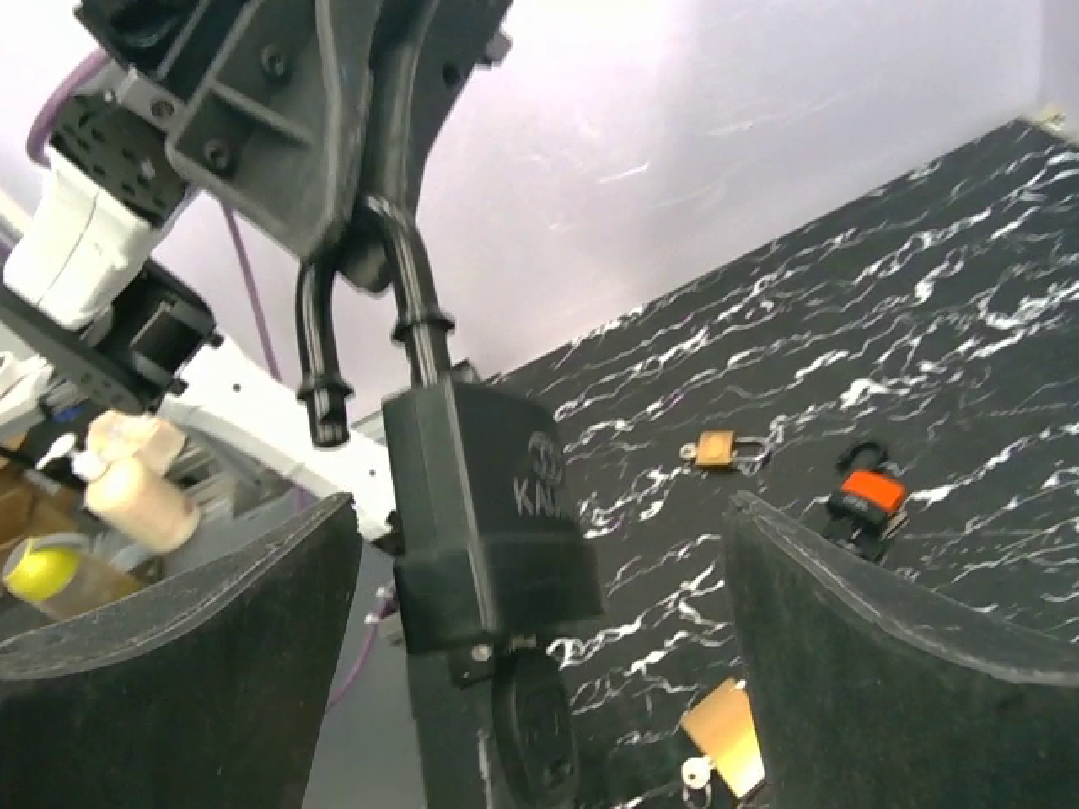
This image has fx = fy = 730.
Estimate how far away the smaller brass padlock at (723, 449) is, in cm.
67.1
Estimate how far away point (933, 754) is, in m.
0.068
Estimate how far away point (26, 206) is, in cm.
68.1
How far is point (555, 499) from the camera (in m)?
0.143
